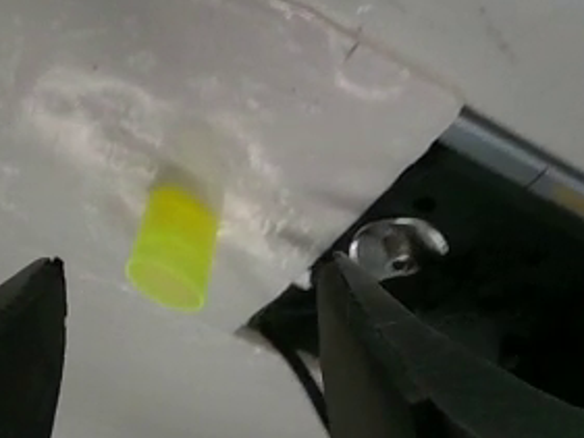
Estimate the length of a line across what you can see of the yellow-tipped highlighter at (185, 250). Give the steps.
Physical span ≈ 2.4 cm
Endpoints: (139, 236), (212, 259)
Span in pixels = √((212 − 139)² + (259 − 236)²) = 77 px
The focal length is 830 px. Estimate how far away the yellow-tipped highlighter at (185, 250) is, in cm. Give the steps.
Depth = focal length × physical span / span in pixels = 830 × 2.4 / 77 = 25.9 cm
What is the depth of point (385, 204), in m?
0.258
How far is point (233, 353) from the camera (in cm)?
32.0
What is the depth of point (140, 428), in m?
0.372
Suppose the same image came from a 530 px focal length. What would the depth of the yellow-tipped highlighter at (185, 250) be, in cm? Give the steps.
Depth = focal length × physical span / span in pixels = 530 × 2.4 / 77 = 16.5 cm
